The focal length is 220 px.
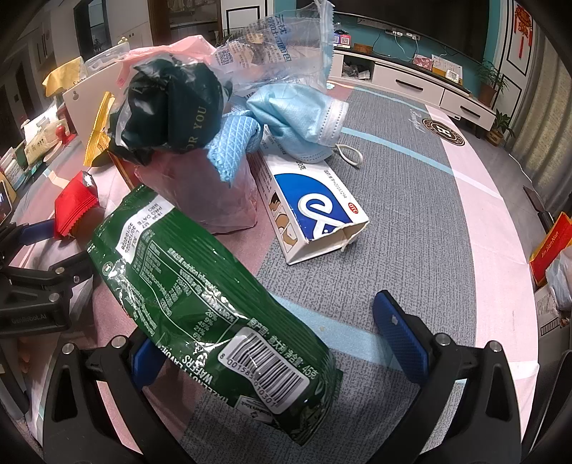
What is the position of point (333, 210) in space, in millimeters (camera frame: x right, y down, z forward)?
(29, -12, 125)

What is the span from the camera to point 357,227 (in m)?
0.120

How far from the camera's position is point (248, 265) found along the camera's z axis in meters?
0.128

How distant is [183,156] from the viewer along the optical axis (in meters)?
0.099

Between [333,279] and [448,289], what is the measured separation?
84 millimetres

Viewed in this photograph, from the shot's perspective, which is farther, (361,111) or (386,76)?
(386,76)

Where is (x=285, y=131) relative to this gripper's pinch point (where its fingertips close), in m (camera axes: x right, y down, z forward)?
(0.000, -0.101, 0.003)

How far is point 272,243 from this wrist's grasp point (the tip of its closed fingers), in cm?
3.2

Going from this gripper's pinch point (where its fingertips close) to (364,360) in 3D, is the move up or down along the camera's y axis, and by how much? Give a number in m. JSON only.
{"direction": "down", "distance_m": 0.030}

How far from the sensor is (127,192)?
0.166 metres

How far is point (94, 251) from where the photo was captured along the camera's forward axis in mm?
75

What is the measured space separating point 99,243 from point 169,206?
0.042 metres

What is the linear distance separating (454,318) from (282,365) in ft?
0.392

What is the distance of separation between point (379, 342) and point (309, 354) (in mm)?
57

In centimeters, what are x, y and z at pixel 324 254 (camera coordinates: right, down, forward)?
(2.5, 1.4, 13.3)

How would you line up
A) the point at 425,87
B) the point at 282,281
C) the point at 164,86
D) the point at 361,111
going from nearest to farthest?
the point at 164,86 < the point at 282,281 < the point at 361,111 < the point at 425,87

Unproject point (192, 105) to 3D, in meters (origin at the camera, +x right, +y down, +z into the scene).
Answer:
(-0.037, -0.051, 0.073)

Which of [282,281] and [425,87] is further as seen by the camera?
[425,87]

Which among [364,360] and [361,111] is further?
[361,111]

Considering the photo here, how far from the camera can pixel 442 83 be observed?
3.582 ft

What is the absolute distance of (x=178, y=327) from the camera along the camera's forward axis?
0.200 ft

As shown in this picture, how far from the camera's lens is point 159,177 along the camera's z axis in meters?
0.109

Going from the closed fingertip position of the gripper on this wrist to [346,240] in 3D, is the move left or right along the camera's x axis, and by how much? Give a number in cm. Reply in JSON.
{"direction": "right", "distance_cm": 3.5}

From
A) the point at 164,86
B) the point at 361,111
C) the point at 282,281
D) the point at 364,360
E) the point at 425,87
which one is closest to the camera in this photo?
the point at 164,86

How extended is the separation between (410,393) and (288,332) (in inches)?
3.42

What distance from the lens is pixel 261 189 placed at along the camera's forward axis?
15.9 centimetres

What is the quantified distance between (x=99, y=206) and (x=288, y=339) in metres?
0.187
